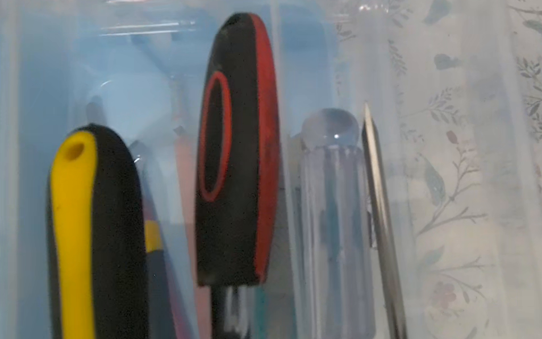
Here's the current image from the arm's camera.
For the spot at pixel (349,244) versus the spot at pixel (388,51), closer to the camera is the spot at pixel (349,244).
Judging by eye, the spot at pixel (332,253) is one hundred eighteen millimetres from the camera.
From the camera's viewpoint, the closer of the spot at pixel (225,185) and the spot at pixel (439,143) is the spot at pixel (225,185).
The direct distance between the spot at pixel (388,51) and the spot at pixel (349,244) works out to one hundred seventy-three millimetres.
The distance from the camera to the spot at pixel (247,283) is one hundred eighteen millimetres.
The distance between the lens and the spot at pixel (83,327) is one hundred twenty-eight millimetres.
